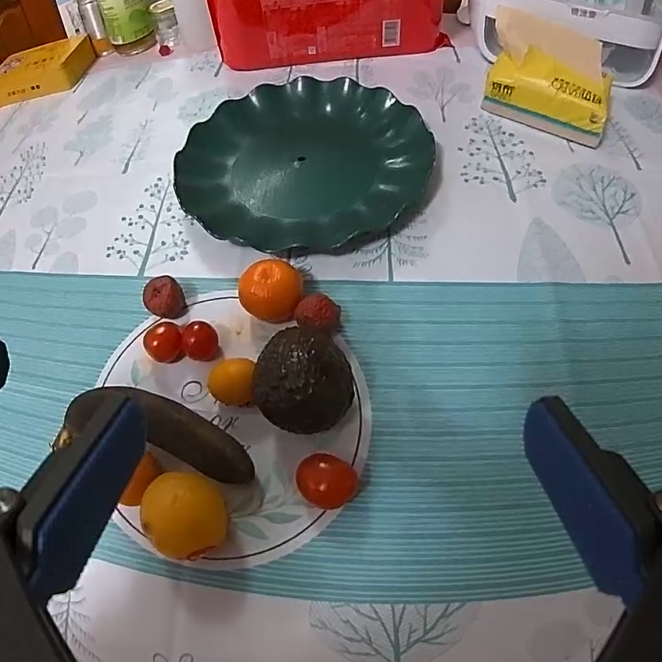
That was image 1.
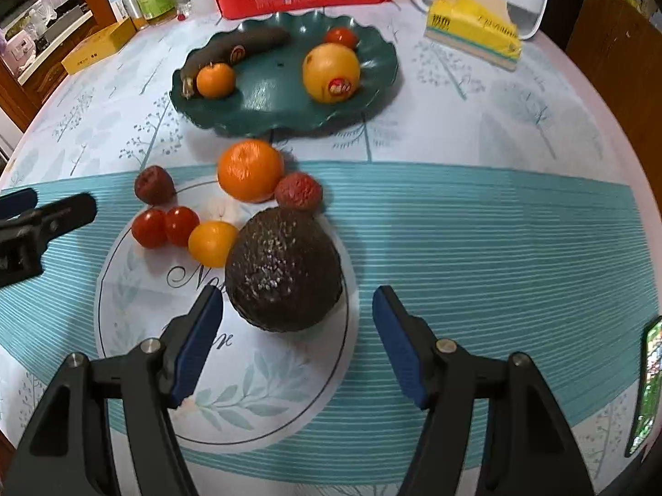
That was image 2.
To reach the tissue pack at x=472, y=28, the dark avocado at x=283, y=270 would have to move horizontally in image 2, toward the right.
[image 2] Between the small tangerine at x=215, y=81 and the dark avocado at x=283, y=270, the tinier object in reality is the small tangerine.
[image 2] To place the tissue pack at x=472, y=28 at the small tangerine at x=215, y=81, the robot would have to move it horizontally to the left in the image.
